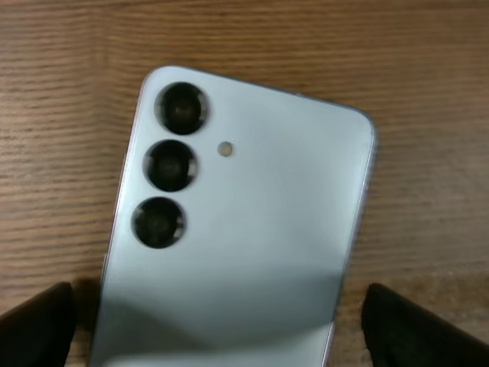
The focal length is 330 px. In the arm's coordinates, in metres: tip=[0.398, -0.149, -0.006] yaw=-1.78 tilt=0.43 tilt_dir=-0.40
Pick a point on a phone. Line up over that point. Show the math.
Phone: pixel (248, 161)
Going straight down, the gripper lands at: (219, 301)
Gap right in the picture ≈ 0.007 m
Gap up in the picture ≈ 0.040 m
Picture right, in the arm's axes = (cos(yaw), sin(yaw)) = (cos(-1.78), sin(-1.78)) = (-0.208, -0.978)
Picture up, in the arm's axes = (-sin(yaw), cos(yaw)) = (0.978, -0.208)
Move = gap right · picture right + gap up · picture up = 0.007 · (-0.208, -0.978) + 0.040 · (0.978, -0.208) = (0.038, -0.015) m
New position = tip + move = (0.398, -0.149) + (0.038, -0.015) = (0.436, -0.164) m
Length of the move = √(0.038² + (-0.015)²) = 0.041 m
Lined up to begin with (within 0.02 m)? 0.041 ≥ 0.02, so no
